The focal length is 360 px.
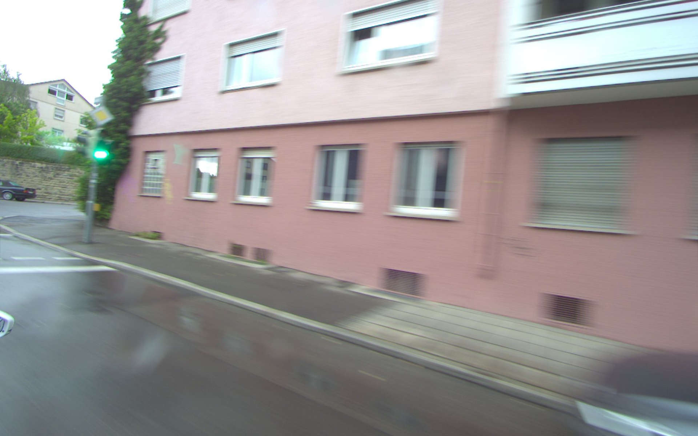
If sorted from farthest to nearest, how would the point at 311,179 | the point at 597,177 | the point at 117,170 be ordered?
the point at 117,170
the point at 311,179
the point at 597,177

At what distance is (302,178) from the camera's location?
9.09 metres

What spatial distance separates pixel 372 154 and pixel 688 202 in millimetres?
5481

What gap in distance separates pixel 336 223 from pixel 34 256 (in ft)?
22.5

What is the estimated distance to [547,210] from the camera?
6.43 m

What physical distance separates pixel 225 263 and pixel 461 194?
6.09 m

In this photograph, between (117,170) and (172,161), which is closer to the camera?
(172,161)

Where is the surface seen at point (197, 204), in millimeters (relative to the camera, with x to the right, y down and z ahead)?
(-4760, -695, 11137)

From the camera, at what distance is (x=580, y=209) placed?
6.16 meters

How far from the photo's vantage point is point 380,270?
7.87 meters

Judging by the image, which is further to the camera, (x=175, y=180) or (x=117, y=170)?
(x=117, y=170)

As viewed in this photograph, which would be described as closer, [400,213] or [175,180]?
[400,213]

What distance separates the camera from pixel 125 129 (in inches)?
505

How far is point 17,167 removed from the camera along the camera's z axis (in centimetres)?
2840

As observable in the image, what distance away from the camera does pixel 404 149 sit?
7895 mm

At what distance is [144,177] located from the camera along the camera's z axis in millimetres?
12775

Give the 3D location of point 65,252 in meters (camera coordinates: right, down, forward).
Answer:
(-7.23, 0.61, 9.09)

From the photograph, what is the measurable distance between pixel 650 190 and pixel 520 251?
6.85 ft

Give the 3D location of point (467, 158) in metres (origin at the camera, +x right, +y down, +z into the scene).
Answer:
(2.31, -1.31, 7.07)

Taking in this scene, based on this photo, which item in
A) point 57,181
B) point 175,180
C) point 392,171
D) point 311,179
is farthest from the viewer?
point 57,181

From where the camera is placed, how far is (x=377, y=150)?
318 inches

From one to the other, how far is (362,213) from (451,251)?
2158 millimetres

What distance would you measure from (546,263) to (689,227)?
197 cm
